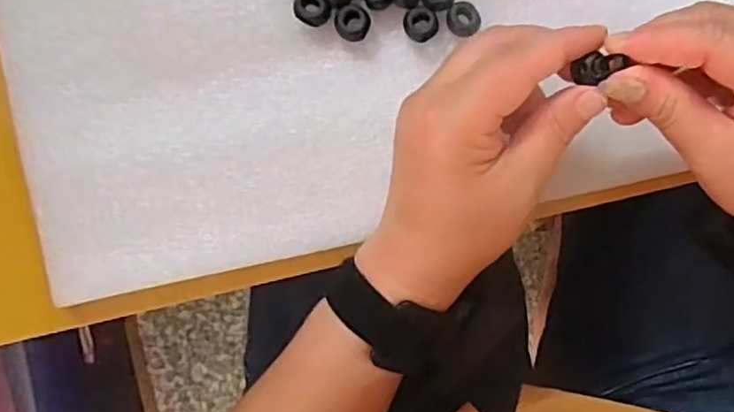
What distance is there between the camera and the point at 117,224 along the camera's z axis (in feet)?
1.195

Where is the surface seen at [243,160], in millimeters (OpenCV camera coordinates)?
(-57, -22, 366)

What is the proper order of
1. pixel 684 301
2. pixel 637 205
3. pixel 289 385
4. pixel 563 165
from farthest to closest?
pixel 637 205
pixel 684 301
pixel 563 165
pixel 289 385

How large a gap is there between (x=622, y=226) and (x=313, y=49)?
0.245m

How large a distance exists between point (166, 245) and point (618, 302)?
0.968 feet

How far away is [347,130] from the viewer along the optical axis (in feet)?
1.195

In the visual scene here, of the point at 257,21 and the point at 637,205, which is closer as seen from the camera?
the point at 257,21

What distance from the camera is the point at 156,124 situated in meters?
0.368

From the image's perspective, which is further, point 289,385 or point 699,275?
point 699,275

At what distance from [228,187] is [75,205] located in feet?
0.227

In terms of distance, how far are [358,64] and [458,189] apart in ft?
0.362

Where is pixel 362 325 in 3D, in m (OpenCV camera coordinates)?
(0.000, 0.055, 0.315)

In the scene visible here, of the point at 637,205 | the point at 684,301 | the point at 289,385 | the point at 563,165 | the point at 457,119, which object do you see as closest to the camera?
the point at 457,119

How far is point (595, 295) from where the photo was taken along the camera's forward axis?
0.479m

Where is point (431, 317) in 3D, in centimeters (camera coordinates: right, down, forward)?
(3.3, 5.4, 32.4)

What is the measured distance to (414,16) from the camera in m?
0.353

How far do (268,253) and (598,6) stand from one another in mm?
218

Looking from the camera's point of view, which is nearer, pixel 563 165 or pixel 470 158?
pixel 470 158

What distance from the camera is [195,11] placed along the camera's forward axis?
0.370m

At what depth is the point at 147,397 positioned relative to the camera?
0.841 metres

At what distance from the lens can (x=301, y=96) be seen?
0.367 meters

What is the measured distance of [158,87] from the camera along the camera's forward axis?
0.368m

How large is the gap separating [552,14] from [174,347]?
653 mm
